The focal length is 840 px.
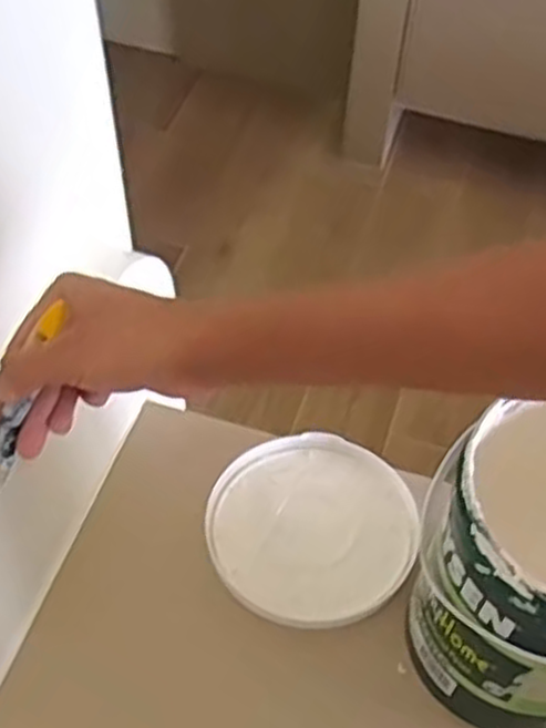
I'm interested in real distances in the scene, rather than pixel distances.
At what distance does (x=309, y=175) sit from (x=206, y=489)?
163.1 centimetres

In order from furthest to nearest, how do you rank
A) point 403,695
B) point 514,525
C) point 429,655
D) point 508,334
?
1. point 514,525
2. point 403,695
3. point 429,655
4. point 508,334

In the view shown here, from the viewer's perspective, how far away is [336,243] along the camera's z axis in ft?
7.476

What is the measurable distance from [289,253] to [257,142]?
0.907ft

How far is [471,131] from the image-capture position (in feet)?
8.187

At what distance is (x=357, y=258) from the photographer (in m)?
2.296

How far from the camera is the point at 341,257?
229.4cm

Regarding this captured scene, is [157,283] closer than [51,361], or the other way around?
[51,361]

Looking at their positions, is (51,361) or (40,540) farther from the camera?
(40,540)

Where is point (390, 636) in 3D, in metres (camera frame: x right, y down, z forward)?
(0.095, 0.219, 0.642)

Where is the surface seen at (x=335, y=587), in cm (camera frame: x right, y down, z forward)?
(5.0, 17.9, 64.4)

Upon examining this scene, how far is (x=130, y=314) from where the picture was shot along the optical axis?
1.463 feet

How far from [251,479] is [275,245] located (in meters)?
1.630

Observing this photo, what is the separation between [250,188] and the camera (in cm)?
222.3

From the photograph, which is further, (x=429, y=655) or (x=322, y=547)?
(x=322, y=547)

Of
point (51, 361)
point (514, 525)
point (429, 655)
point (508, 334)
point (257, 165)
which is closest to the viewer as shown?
point (508, 334)

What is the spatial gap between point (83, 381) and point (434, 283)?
192mm

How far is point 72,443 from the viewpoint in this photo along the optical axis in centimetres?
59.8

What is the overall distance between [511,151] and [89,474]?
2.172 m

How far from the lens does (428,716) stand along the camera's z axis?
62.0 cm

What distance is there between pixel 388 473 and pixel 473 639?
23.1cm

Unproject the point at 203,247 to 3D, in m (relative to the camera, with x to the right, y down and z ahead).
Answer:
(-0.171, -0.273, 2.213)

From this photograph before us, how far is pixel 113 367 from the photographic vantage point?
1.492ft
